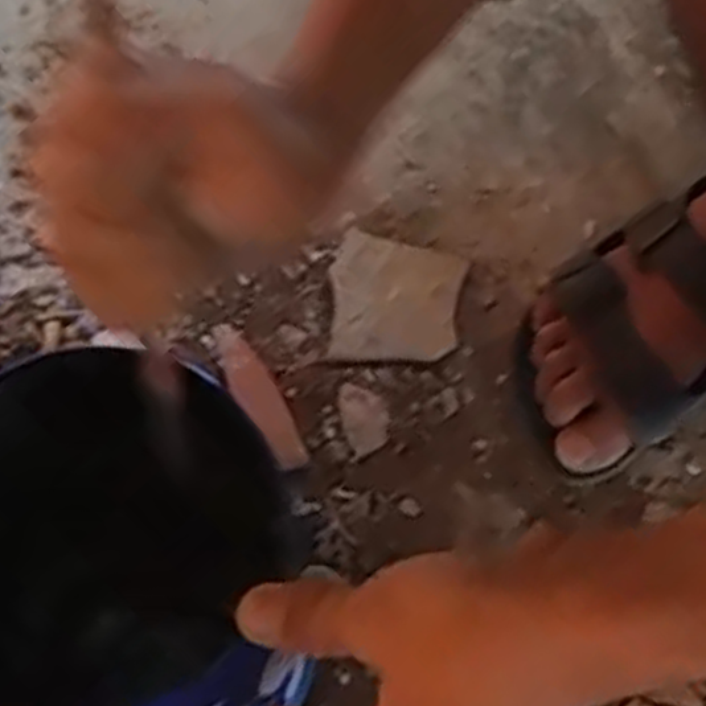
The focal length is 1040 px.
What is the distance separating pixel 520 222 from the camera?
65.2 centimetres

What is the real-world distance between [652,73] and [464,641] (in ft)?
1.666

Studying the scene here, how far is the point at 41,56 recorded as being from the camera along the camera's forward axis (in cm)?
71.4

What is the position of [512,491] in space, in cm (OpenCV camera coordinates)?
(8.7, 7.4, 56.3)

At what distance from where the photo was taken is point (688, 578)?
0.293m

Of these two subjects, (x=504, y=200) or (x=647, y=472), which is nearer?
(x=647, y=472)

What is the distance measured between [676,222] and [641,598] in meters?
0.318

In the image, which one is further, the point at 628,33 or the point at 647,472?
the point at 628,33

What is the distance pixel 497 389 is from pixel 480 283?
74mm

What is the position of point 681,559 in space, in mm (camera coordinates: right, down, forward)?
(95, 59, 299)

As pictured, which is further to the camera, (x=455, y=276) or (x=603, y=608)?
(x=455, y=276)

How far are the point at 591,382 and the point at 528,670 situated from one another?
0.284m

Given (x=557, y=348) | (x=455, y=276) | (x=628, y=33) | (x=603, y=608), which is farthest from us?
(x=628, y=33)

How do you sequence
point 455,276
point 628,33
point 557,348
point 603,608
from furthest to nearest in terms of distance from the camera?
1. point 628,33
2. point 455,276
3. point 557,348
4. point 603,608

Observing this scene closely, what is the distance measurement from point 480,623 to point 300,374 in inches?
12.13

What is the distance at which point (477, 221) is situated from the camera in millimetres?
655

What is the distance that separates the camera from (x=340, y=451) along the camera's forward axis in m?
0.566

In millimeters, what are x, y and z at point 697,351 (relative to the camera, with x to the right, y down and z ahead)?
(187, -1, 557)

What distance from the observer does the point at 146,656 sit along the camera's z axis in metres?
0.484

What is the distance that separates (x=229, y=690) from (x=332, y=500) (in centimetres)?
10.9

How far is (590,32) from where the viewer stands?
707 mm

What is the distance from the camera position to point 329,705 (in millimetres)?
494

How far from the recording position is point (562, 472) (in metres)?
0.571
